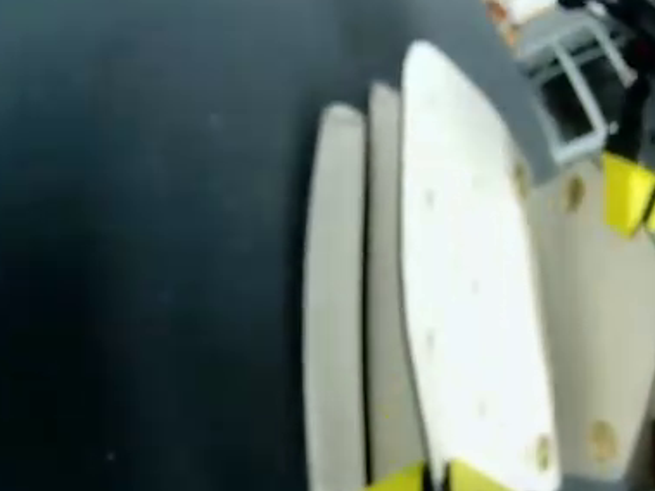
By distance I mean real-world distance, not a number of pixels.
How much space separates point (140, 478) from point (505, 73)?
578mm

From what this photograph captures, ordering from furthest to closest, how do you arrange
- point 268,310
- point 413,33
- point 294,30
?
1. point 413,33
2. point 294,30
3. point 268,310

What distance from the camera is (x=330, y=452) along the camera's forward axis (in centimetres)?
12.3

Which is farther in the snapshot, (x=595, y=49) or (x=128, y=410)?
(x=595, y=49)

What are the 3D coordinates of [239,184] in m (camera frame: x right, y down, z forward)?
(-0.038, -0.026, 0.151)

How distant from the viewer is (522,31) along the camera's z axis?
8.680 ft

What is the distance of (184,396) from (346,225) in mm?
97

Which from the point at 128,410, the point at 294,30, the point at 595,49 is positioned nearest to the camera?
the point at 128,410

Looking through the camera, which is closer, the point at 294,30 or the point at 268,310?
the point at 268,310

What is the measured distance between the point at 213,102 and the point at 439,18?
0.351 meters

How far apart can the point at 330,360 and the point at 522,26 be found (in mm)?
3568

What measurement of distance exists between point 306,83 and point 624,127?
164 millimetres

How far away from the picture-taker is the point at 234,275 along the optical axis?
0.136 metres

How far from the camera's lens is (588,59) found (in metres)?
2.701

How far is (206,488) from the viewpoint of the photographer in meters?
0.098

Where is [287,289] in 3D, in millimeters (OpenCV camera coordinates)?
(-16, 17, 147)

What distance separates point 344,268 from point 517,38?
3.675 metres

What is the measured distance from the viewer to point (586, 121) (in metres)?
2.831

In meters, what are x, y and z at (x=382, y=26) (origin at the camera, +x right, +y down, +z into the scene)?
(0.032, -0.191, 0.278)

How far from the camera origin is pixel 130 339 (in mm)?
106

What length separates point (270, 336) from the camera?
0.135m

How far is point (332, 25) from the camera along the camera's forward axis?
9.26 inches

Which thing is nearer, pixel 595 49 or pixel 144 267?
pixel 144 267
